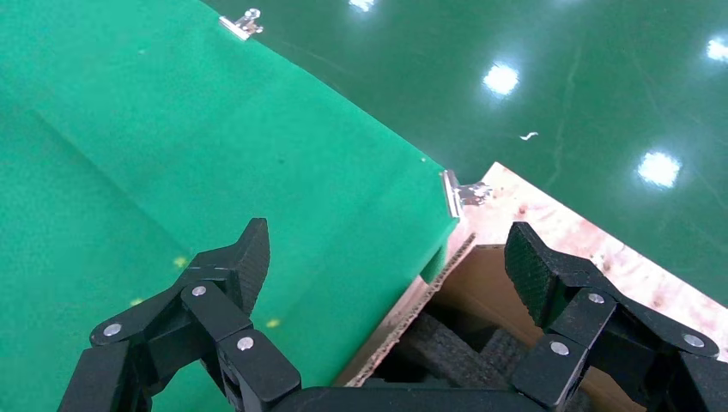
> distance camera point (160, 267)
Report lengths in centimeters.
Its depth is about 52.4 cm.
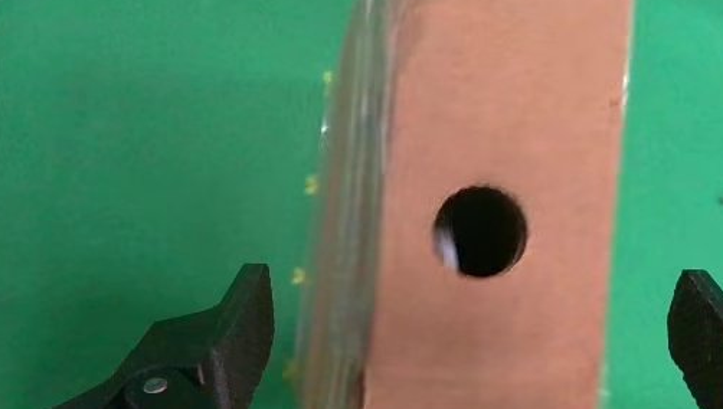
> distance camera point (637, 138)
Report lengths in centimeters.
Its depth is about 41.1 cm.
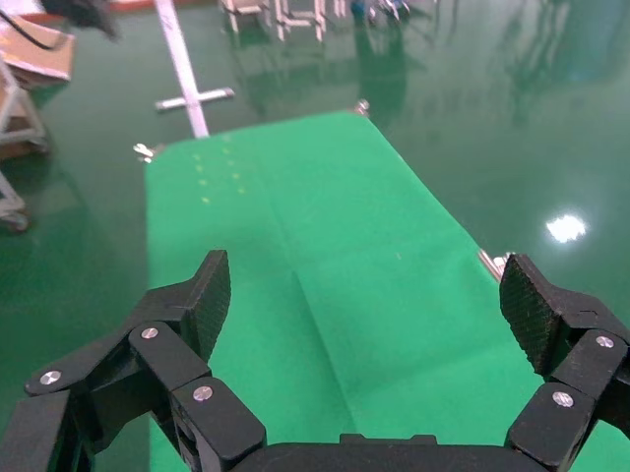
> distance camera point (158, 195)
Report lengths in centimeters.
Its depth is about 105.2 cm.
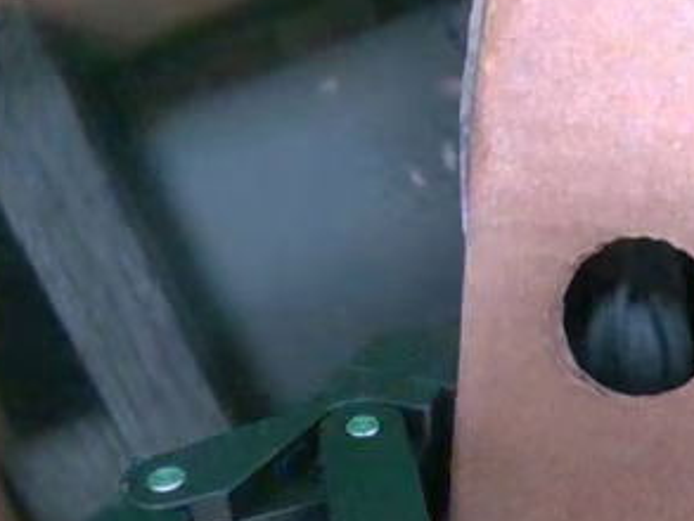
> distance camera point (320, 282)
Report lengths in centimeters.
Its depth is about 53.3 cm.
